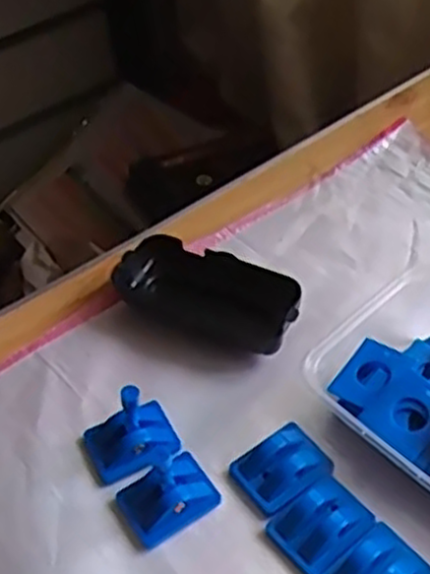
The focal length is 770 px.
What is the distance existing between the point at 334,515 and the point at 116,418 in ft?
0.40

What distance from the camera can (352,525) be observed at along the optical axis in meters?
0.36

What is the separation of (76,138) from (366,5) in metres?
0.58

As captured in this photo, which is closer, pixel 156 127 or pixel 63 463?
pixel 63 463

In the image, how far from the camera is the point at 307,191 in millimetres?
550

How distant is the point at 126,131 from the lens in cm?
129.1

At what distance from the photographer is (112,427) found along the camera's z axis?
0.41m

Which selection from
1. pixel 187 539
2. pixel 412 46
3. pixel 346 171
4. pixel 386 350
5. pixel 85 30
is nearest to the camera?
pixel 187 539

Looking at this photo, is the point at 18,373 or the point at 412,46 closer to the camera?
the point at 18,373

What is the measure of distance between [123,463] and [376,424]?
0.428 ft

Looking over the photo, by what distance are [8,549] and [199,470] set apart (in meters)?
0.10

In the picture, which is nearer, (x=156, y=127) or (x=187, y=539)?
(x=187, y=539)

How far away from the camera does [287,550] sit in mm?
366

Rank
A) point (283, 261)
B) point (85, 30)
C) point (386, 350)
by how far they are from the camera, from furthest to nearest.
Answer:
point (85, 30) > point (283, 261) > point (386, 350)

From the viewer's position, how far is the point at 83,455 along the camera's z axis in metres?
0.41

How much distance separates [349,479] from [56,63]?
106.3 centimetres

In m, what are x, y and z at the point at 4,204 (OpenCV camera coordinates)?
(-0.341, -0.134, 1.247)

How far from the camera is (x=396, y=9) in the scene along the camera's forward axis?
2.909ft

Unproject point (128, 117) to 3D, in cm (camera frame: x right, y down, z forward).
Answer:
(-14.7, -28.6, 130.4)

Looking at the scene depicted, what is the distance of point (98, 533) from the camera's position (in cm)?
38.1

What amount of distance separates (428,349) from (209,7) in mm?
914

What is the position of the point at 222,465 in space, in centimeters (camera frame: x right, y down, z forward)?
(0.4, 9.3, 40.2)

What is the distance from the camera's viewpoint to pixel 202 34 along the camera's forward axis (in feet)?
4.05
